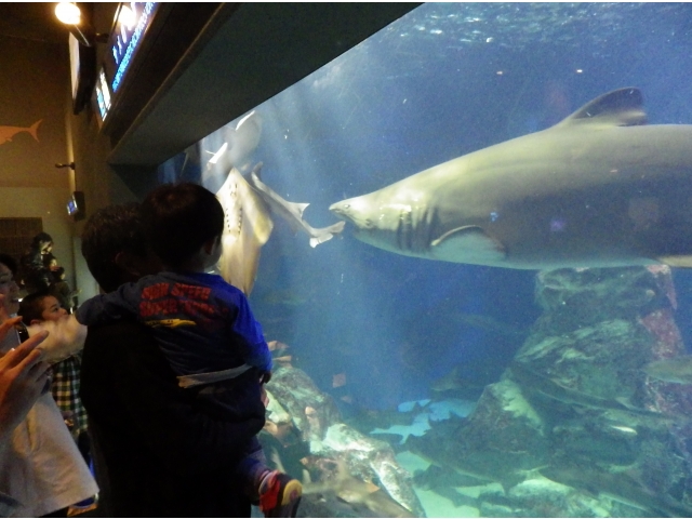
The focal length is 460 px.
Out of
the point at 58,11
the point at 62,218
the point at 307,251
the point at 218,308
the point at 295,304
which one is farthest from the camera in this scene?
the point at 307,251

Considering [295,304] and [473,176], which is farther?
[295,304]

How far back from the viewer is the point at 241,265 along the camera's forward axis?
3.65m

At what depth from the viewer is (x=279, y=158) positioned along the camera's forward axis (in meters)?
20.8

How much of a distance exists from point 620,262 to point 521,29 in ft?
62.4

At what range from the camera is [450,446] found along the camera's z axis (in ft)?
23.7

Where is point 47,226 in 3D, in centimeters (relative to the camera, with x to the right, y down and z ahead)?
(-508, -56, 776)

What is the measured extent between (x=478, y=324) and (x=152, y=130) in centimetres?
1048

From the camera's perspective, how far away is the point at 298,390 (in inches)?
283

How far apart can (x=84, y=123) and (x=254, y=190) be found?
251 cm

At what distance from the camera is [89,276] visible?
21.5 feet

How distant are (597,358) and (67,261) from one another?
871 centimetres

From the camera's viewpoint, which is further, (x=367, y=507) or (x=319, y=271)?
(x=319, y=271)

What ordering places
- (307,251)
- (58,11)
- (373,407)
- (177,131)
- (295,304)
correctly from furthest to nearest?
(307,251) → (373,407) → (295,304) → (58,11) → (177,131)

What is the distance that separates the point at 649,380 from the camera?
697 centimetres

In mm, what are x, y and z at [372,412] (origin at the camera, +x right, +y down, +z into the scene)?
(582, 3362, 10031)

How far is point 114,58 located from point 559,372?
682 cm

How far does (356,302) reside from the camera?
19.2m

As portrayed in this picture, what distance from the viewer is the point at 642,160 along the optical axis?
4.07 meters

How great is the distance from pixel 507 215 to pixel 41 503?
433cm

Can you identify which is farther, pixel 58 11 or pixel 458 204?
pixel 458 204

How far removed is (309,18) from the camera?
129cm

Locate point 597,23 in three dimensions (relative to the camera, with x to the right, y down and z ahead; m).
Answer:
(10.65, -10.01, 19.34)
